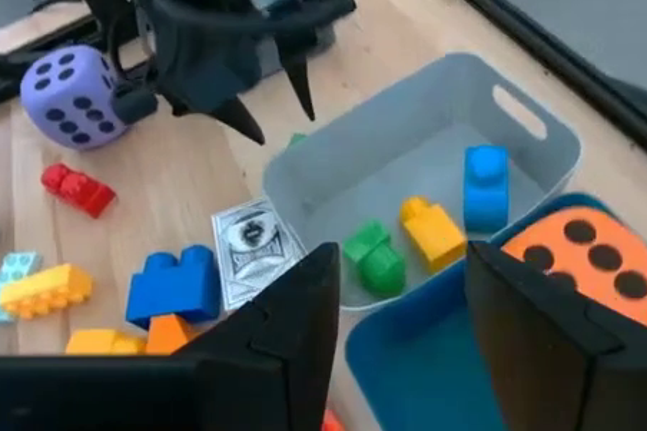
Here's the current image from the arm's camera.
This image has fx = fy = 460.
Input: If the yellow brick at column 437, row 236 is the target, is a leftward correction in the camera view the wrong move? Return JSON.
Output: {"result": "yes"}
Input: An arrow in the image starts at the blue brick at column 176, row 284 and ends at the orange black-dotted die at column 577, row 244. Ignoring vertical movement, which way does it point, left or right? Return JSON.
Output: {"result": "right"}
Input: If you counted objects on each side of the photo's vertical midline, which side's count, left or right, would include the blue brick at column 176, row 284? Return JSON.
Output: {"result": "left"}
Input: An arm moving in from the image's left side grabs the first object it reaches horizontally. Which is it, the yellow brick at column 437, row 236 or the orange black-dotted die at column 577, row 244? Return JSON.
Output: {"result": "the yellow brick"}
